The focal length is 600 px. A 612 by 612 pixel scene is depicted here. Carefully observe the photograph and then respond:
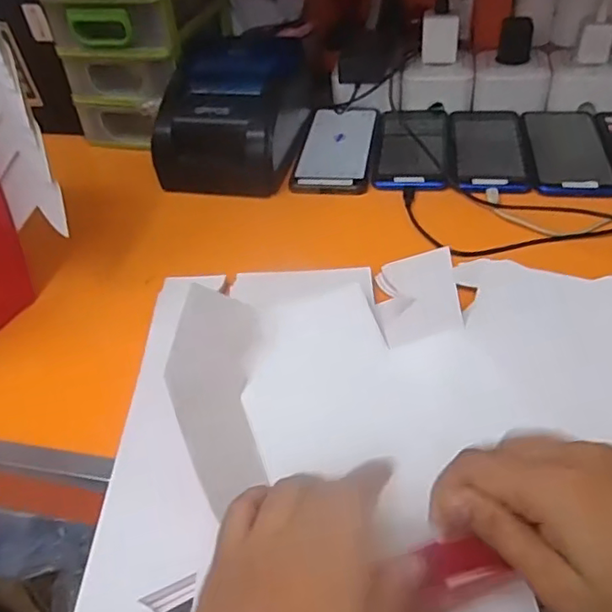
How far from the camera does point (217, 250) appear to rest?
54.2 cm

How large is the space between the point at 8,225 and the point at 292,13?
498 mm

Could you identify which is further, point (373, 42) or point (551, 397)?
point (373, 42)

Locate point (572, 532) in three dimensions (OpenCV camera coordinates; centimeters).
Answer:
(9.7, 8.2, 21.8)

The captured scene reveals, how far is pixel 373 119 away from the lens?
0.69m

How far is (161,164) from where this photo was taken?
61.1cm

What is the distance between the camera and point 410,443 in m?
0.42

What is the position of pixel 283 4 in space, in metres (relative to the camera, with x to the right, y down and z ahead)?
(-0.029, -0.389, 0.773)

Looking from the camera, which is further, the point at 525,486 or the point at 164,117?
the point at 164,117

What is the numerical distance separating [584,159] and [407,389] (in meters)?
0.34

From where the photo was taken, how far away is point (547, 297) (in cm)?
45.1

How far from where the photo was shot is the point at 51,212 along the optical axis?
44.3 cm

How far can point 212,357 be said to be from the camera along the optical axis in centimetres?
39.2

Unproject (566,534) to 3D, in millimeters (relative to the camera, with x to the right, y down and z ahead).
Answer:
(95, 83, 218)

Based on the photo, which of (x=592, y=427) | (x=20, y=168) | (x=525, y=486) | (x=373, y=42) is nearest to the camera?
(x=525, y=486)

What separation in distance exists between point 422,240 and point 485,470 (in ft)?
1.02

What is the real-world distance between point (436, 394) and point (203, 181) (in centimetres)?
32.5

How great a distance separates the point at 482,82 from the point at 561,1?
153 millimetres

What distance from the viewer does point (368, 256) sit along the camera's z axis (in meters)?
0.53

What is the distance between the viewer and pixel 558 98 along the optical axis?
2.218 feet

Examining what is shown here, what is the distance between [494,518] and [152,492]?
213 mm

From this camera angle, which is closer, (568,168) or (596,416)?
(596,416)

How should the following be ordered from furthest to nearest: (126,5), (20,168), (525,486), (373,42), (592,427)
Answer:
1. (373,42)
2. (126,5)
3. (20,168)
4. (592,427)
5. (525,486)
